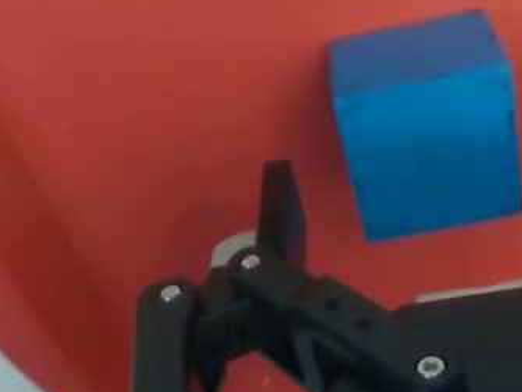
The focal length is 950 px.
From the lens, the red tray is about three hundred nine millimetres away.
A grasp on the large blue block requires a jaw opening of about forty-eight millimetres.
